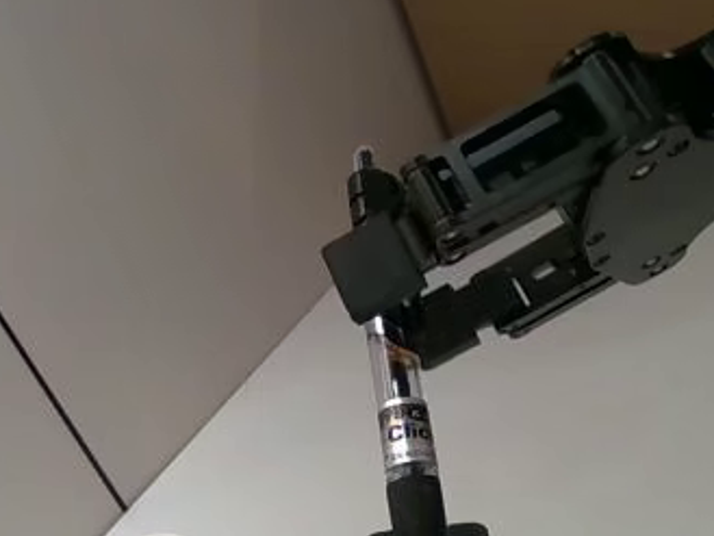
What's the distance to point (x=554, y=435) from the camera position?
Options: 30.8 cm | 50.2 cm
50.2 cm
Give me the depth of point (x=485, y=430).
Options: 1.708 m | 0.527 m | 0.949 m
0.527 m
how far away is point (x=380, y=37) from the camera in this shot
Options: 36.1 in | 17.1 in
36.1 in
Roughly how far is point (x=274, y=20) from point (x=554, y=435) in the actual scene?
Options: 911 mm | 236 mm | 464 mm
464 mm
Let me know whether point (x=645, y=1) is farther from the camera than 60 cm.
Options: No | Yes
Yes
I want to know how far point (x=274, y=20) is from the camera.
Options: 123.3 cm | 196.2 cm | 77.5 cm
77.5 cm
